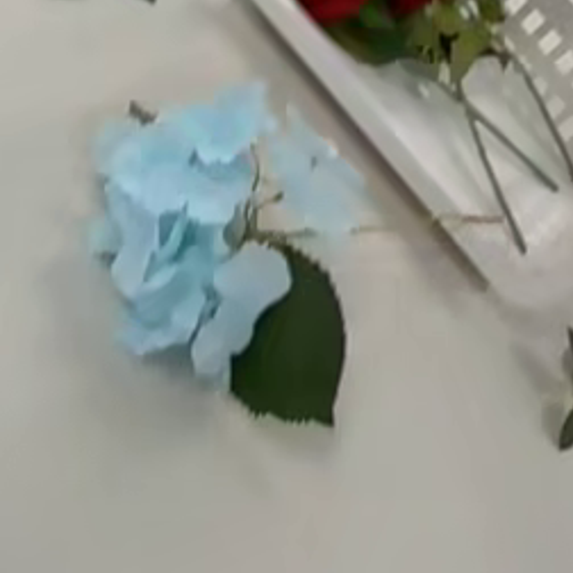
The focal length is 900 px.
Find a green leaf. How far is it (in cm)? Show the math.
Location: (294, 358)
Edge pixels: (278, 417), (307, 258)
Apparent size = sqrt((307 - 278)^2 + (417 - 258)^2) = 162 px
Physical size: about 8.8 cm
Depth = focal length * physical size / apparent size = 900 * 8.8 / 162 = 48.9 cm
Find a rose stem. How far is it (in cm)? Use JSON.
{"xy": [458, 89], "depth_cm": 77.3}
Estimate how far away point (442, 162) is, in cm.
73.7
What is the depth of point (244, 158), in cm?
47.7
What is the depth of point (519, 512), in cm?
58.8
